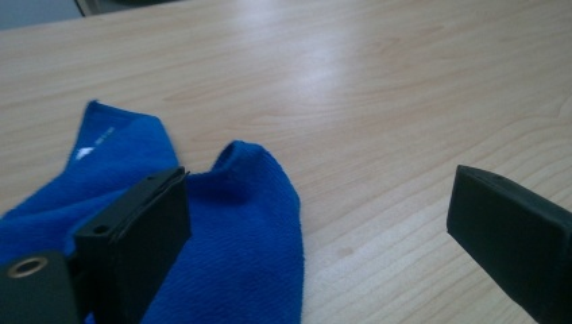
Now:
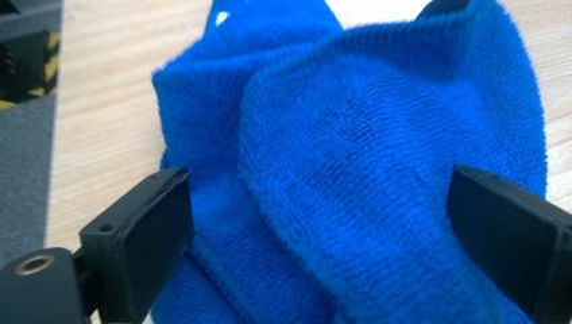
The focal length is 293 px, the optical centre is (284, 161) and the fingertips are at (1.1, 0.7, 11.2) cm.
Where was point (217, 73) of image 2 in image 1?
[44, 224]
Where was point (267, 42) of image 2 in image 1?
[104, 185]
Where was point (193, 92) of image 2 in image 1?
[20, 241]
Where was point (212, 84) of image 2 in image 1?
[39, 233]
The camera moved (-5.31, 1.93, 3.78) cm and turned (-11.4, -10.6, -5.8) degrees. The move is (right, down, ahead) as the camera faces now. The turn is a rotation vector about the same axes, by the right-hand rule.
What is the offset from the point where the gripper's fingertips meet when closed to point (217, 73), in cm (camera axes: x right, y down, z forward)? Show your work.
Match in image 1: (44, 224)
Lens distortion: small
Without the rotation = (44, 224) rotated by (11.4, 10.6, 5.8) degrees = (124, 142)
Parallax in x = 124 - 217 = -93 px
Pixels from centre = 124 - 284 = -160 px
Depth = (focal length · move right - pixels from centre · move ahead) / parallax = (293 · (-5.31) - (-160) · 3.78) / (-93) = (-1555.83 - (-604.8)) / (-93) = -951.03 / (-93) = 10.2 cm
Right of the camera = (x - centre x) · depth / focal length = (217 - 284) · 10.2 / 293 = -2.3 cm
Down from the camera = (y - centre y) · depth / focal length = (73 - 161) · 10.2 / 293 = -3.1 cm
From the fingertips = (right, down, depth) - fingertips = (-2.3, -3.1, 10.2) - (1.1, 0.7, 11.2) = (-3.4, -3.8, -1.0) cm
If I closed now, would that point be between the fingertips? no
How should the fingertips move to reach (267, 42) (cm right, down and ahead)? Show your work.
Match in image 1: (104, 185)
Lens distortion: small
Without the rotation = (104, 185) rotated by (11.4, 10.6, 5.8) degrees = (172, 113)
Parallax in x = 172 - 267 = -95 px
Pixels from centre = 172 - 284 = -112 px
Depth = (focal length · move right - pixels from centre · move ahead) / parallax = (293 · (-5.31) - (-112) · 3.78) / (-95) = (-1555.83 - (-423.36)) / (-95) = -1132.47 / (-95) = 11.9 cm
Right of the camera = (x - centre x) · depth / focal length = (267 - 284) · 11.9 / 293 = -0.7 cm
Down from the camera = (y - centre y) · depth / focal length = (42 - 161) · 11.9 / 293 = -4.8 cm
From the fingertips = (right, down, depth) - fingertips = (-0.7, -4.8, 11.9) - (1.1, 0.7, 11.2) = (-1.8, -5.5, 0.7) cm
If I closed now, would that point be between the fingertips? no
